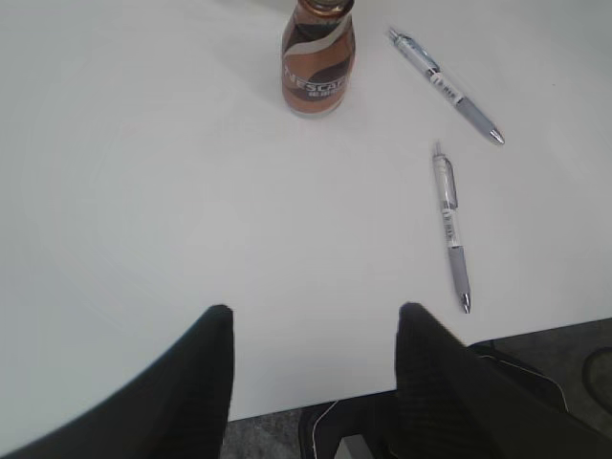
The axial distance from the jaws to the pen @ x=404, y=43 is 37 centimeters.
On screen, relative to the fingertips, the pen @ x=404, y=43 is higher.
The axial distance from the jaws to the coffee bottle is 24 centimeters.
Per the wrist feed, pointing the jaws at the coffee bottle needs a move up.
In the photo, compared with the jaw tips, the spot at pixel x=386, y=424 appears lower.
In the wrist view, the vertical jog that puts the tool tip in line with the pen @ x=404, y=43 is 6 centimeters up.
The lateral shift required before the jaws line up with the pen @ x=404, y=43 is 9 centimeters to the right.
